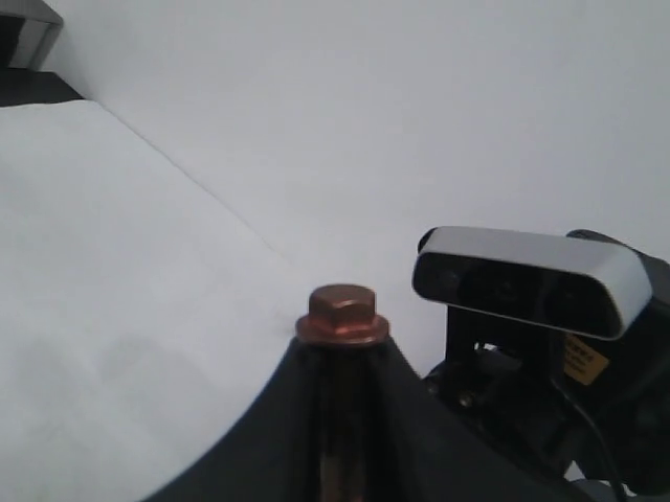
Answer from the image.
Determine whether the surface at (398, 351) is positioned at a distance of less than 8 cm from the camera.
Answer:
no
So how far away from us is the surface at (461, 129) in this picture? Round it. Tell me briefly.
Answer:
Roughly 60 cm.
I'd like the distance from the camera to the surface at (16, 326). Round it. Tell me briefly.
Answer:
Maybe 37 cm.
Work out how far the surface at (340, 388) is from the camera's viewpoint. Round it. Tell me briefly.
Answer:
Maybe 10 cm.
At what distance from the camera does the surface at (510, 72) appear? Round it. Tell me briefly.
Answer:
Close to 57 cm.
